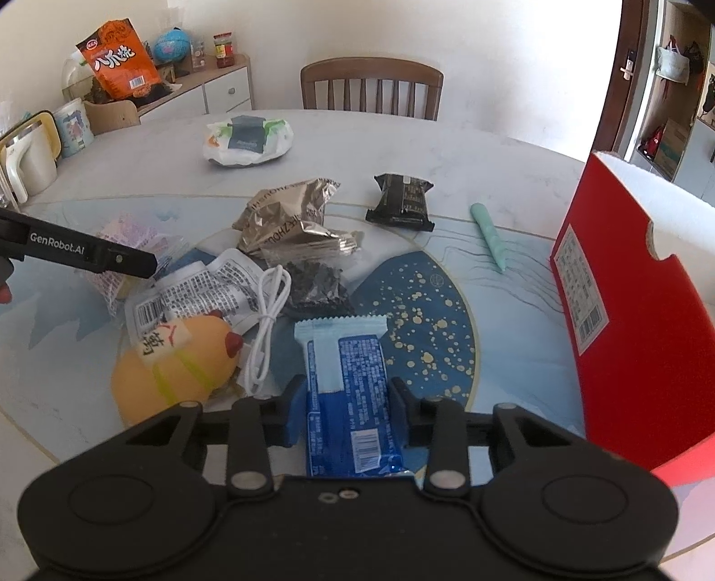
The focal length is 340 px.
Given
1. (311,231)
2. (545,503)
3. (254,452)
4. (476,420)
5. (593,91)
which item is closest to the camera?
(545,503)

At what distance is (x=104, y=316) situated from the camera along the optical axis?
0.687 feet

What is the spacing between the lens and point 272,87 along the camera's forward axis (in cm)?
91.8

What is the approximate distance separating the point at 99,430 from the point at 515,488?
0.698 ft

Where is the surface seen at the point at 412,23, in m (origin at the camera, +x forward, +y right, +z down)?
(0.822, 0.173, -0.865)

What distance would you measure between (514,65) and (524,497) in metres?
1.146

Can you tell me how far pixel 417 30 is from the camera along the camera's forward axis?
2.754 ft

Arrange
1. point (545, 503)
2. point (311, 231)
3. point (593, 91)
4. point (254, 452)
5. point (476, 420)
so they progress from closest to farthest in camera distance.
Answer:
point (545, 503)
point (254, 452)
point (476, 420)
point (311, 231)
point (593, 91)

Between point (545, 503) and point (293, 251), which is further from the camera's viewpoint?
point (293, 251)

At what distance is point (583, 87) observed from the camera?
0.702m

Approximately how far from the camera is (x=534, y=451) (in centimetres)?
6.0

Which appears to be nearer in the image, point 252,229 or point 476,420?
point 476,420

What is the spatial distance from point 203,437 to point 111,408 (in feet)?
0.448

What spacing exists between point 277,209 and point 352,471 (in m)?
0.159

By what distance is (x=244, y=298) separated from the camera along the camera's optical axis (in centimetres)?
18.4

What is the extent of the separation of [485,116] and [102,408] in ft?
3.875

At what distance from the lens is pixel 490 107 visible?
922 millimetres

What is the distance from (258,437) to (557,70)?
1.146 m

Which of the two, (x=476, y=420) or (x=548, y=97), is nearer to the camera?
(x=476, y=420)

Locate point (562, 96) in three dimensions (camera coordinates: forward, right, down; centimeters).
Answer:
(76.6, 62.4, -60.7)

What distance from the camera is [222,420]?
3.34 inches

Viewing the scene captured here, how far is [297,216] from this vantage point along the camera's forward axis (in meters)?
0.201

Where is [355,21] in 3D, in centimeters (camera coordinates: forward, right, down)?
(80.3, -1.0, -84.4)
